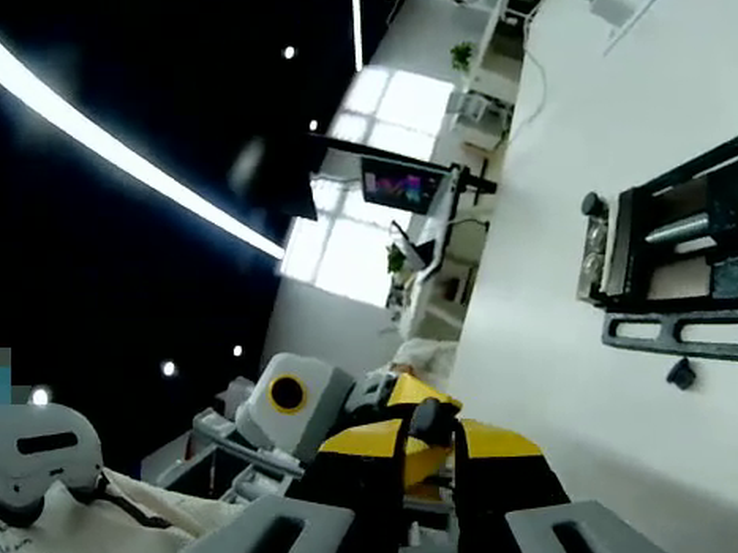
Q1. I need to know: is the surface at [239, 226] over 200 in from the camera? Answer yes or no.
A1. No.

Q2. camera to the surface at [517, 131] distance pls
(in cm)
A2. 69.3 cm.

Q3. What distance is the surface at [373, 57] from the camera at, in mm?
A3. 4322 mm.

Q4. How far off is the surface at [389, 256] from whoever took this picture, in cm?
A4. 344.3 cm.

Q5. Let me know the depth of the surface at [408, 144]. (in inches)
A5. 168.0 in.

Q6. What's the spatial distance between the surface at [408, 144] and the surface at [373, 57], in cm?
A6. 162.2 cm.

